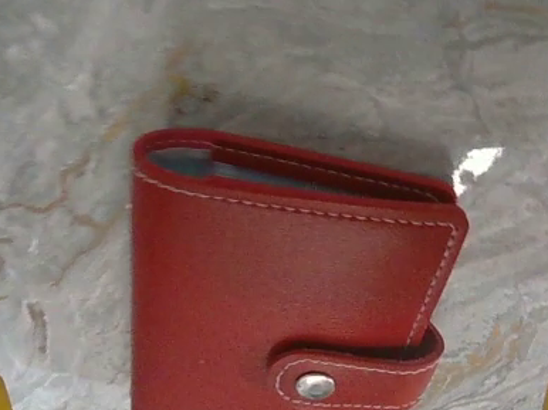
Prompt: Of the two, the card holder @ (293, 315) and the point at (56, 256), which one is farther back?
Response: The point at (56, 256)

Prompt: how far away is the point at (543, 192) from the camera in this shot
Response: 12.7 cm

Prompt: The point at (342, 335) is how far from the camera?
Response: 13.6 cm

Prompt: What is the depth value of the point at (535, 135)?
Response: 12.0 cm

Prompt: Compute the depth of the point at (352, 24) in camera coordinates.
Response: 11.2 cm

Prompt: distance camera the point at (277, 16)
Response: 11.3 cm

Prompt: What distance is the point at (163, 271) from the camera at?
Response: 12.7 cm

